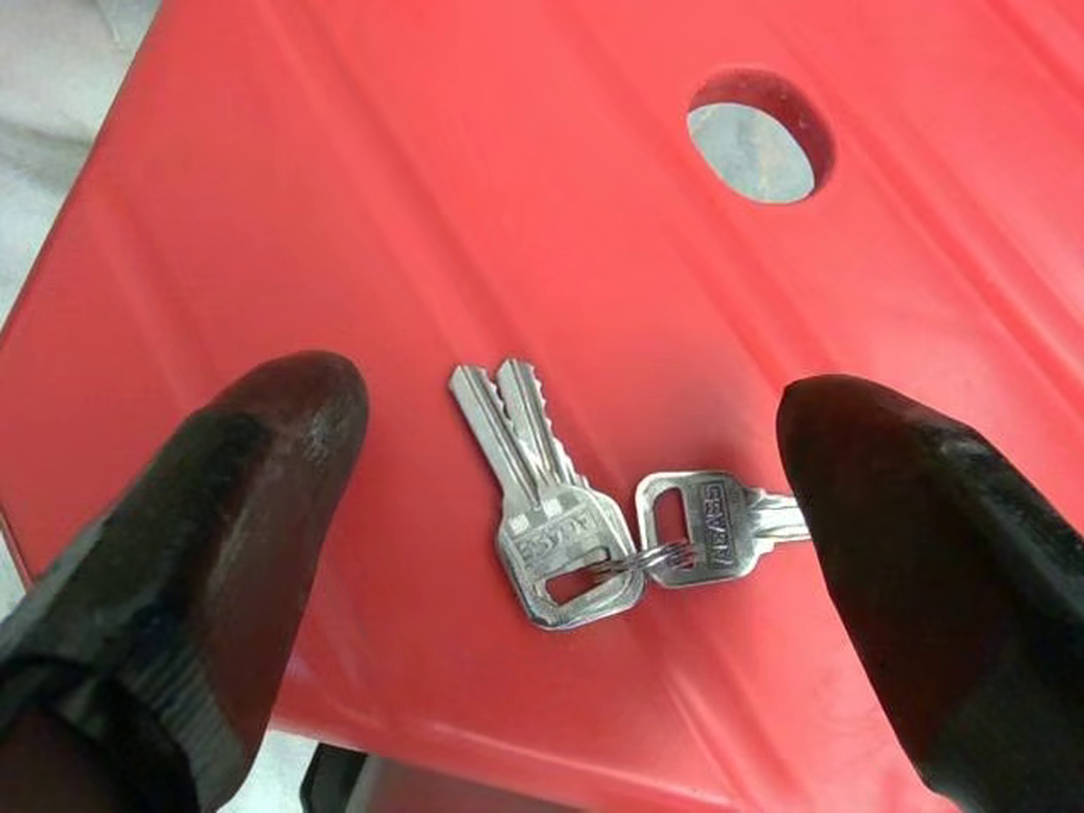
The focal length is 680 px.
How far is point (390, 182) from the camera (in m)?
0.125
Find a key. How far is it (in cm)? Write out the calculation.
Pixel: (735, 524)
Edges: (717, 471), (728, 580)
Size in the image = √((728 - 717)² + (580 - 471)²) = 110 px
True size ≈ 1.7 cm
Depth = focal length × true size / size in the image = 680 × 1.7 / 110 = 10.5 cm
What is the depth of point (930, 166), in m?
0.137
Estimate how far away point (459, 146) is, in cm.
12.9
